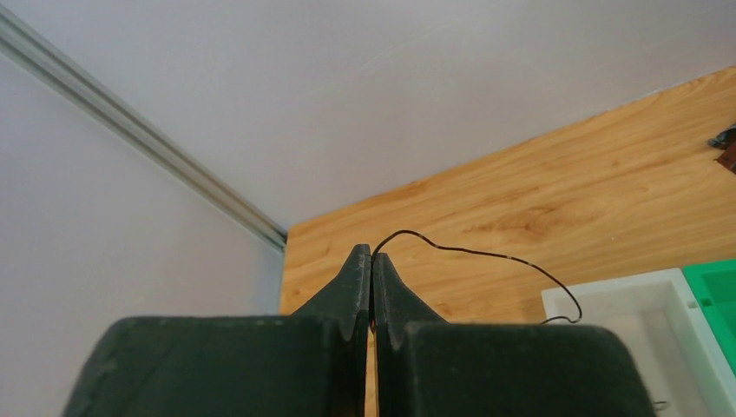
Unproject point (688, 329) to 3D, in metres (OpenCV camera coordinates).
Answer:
(0.273, 0.102, 0.321)

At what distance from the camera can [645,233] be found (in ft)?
1.433

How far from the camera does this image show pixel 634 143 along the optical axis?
19.82 inches

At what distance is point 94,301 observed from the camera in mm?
425

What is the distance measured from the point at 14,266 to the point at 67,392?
137 mm

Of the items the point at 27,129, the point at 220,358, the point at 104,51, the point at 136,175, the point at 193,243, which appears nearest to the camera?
the point at 220,358

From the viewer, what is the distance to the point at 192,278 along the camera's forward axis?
0.552 m

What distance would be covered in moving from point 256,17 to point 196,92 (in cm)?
14.2

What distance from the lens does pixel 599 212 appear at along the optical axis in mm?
475

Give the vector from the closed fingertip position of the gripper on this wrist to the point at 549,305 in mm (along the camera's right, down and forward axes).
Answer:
(175, 74, 220)

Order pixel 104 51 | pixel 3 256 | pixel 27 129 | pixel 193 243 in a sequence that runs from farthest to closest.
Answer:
pixel 193 243, pixel 104 51, pixel 27 129, pixel 3 256

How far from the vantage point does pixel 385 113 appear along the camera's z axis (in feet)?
1.782

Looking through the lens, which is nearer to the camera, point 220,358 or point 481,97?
point 220,358

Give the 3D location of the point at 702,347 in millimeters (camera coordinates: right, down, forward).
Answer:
(266, 110, 300)

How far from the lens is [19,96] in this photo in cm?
42.2

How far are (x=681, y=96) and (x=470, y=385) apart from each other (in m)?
0.651

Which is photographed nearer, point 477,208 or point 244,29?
point 244,29

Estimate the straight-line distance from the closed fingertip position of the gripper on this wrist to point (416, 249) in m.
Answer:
0.435

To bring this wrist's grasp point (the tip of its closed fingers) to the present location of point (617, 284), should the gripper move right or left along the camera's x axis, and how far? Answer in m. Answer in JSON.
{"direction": "right", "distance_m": 0.231}

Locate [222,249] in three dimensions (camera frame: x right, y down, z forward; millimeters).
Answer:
(-254, 62, 625)

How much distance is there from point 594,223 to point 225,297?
1.791 feet

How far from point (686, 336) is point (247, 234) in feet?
2.077

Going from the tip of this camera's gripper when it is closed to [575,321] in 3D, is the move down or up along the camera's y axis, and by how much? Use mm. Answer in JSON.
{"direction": "down", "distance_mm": 96}

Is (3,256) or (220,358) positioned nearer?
(220,358)

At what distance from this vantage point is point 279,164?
61.5cm

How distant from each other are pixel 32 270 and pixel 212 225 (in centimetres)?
25.6

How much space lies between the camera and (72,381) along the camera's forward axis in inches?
15.07
